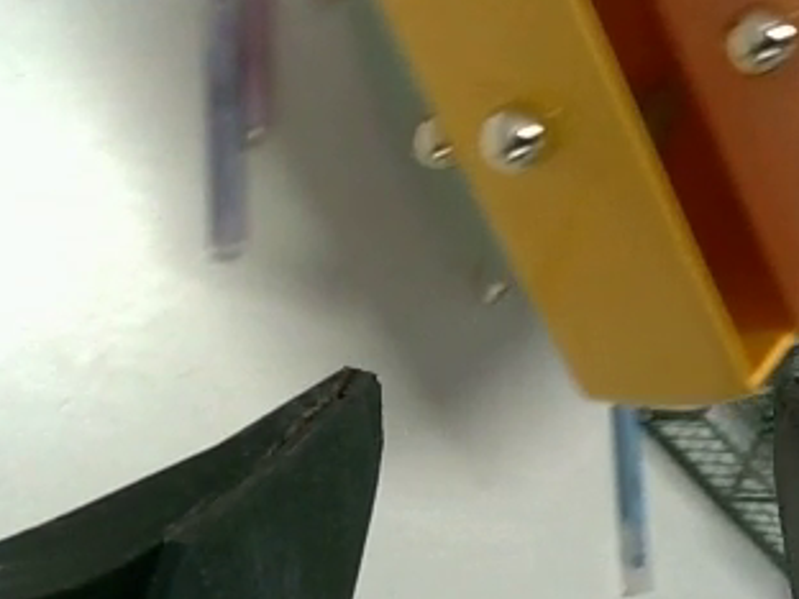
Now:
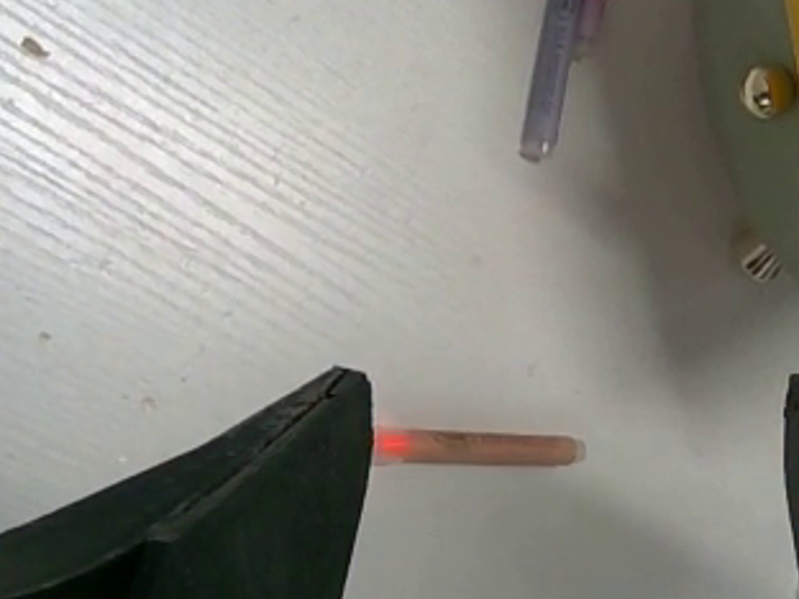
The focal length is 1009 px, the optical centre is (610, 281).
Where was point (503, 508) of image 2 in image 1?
hidden
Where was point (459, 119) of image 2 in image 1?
[134, 242]
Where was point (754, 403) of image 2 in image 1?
[535, 422]
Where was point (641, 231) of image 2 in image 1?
[368, 292]
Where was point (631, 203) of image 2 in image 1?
[350, 269]
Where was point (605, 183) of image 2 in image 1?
[316, 257]
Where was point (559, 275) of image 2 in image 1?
[286, 361]
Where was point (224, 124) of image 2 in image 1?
out of view
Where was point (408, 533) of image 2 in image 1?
out of view
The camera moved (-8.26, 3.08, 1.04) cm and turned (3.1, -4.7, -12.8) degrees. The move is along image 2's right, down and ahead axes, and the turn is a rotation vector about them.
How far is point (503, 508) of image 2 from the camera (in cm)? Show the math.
Match in image 1: hidden, so can't triangulate
Estimated depth ≈ 38.4 cm
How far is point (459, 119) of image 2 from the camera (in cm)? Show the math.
Match in image 1: (134, 242)
Lens distortion: small
Without the rotation = (134, 242) rotated by (-3.1, 4.7, 12.8) degrees = (246, 205)
Parallax in x = 246 - 459 = -213 px
Pixels from centre = 246 - 610 = -364 px
Depth = (focal length · move right - pixels from centre · move ahead) / parallax = (1009 · (-8.26) - (-364) · 1.04) / (-213) = (-8334.34 - (-378.56)) / (-213) = -7955.78 / (-213) = 37.4 cm
